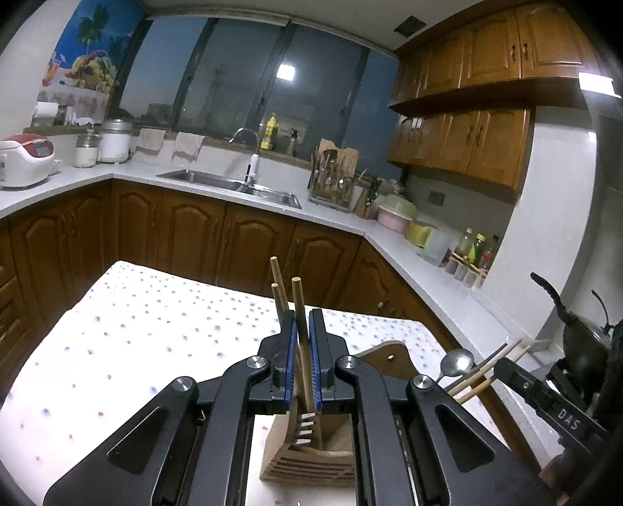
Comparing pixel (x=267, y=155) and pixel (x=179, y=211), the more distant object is pixel (x=267, y=155).
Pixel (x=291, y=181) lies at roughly 1.61 meters from the camera.
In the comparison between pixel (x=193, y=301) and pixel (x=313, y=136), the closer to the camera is pixel (x=193, y=301).
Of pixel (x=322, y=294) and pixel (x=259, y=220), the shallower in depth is pixel (x=259, y=220).
